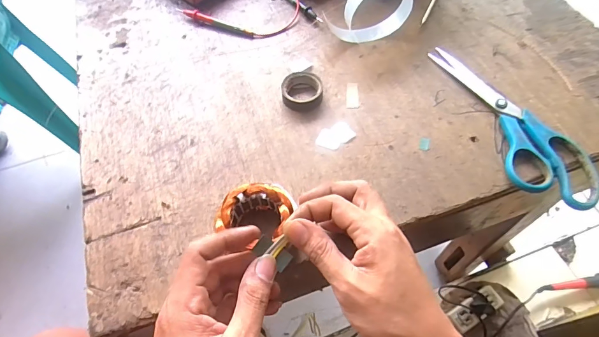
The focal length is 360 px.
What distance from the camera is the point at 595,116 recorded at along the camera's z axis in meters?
0.393

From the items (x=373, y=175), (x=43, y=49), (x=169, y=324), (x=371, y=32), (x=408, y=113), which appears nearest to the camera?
(x=169, y=324)

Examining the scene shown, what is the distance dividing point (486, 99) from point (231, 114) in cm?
28.8

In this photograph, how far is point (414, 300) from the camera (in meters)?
0.236

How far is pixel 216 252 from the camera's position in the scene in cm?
25.9

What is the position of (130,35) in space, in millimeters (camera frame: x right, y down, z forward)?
(-235, -185, 499)

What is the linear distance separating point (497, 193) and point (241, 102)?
0.292 meters

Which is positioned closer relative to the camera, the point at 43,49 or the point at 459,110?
the point at 459,110

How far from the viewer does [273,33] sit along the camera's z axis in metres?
0.489

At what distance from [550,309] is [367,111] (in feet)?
2.188

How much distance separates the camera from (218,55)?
18.51 inches

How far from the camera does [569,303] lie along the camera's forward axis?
75.2 centimetres

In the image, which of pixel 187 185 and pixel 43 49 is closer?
pixel 187 185

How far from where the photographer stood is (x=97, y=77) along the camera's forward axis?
460mm

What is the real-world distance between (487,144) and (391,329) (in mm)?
241

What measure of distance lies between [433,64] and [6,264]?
48.77 inches

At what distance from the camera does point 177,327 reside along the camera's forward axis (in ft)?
0.735

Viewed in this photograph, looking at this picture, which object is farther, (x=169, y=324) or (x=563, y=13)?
(x=563, y=13)

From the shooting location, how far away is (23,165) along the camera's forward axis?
1217mm

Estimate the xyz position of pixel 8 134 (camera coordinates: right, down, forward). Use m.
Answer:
(-1.001, -0.116, 1.232)

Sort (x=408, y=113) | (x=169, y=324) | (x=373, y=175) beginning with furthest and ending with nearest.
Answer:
(x=408, y=113) > (x=373, y=175) > (x=169, y=324)

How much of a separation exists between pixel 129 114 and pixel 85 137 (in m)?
0.053

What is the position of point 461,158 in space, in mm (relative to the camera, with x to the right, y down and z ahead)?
(167, -11, 374)
